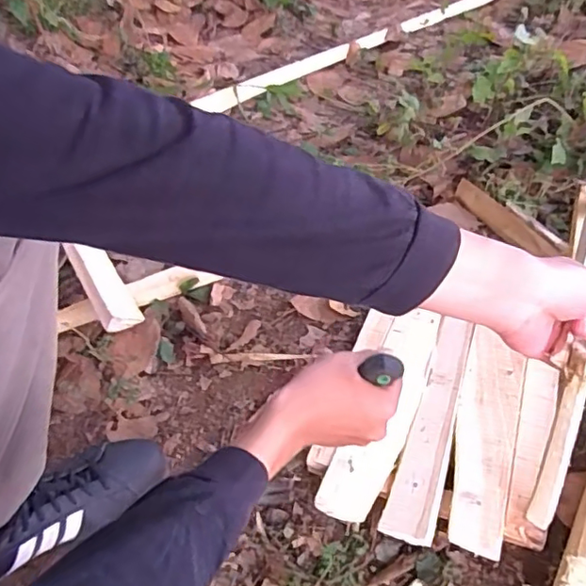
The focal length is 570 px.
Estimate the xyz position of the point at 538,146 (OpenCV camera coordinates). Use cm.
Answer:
(42.7, -25.3, 97.5)

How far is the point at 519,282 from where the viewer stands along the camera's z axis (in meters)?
0.366

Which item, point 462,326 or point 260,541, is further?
point 462,326

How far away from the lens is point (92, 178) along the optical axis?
0.270 m

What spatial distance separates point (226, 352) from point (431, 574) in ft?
1.246

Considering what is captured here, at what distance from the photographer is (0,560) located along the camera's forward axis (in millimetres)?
559

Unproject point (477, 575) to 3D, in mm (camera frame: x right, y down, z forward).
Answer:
(189, 288, 570)

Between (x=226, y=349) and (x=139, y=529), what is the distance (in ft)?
1.444

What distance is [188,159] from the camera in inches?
11.27

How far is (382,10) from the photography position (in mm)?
1489

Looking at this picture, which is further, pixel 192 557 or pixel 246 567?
pixel 246 567

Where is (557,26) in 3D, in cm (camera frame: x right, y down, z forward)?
(59.4, -59.6, 126.4)

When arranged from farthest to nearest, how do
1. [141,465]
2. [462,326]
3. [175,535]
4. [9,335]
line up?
[462,326], [141,465], [9,335], [175,535]

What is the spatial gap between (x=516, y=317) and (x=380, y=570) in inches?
13.70

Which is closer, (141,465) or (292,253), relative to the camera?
(292,253)

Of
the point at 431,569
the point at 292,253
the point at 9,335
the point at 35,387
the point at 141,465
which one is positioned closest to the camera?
the point at 292,253

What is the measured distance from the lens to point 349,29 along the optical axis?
55.69 inches

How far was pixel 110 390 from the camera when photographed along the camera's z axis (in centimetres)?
75.7

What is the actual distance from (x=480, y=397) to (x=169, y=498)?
1.362 ft

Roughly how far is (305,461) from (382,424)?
225 millimetres

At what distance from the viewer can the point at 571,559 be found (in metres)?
0.517

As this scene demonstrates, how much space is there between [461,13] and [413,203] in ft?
4.076

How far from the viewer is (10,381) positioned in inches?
17.97
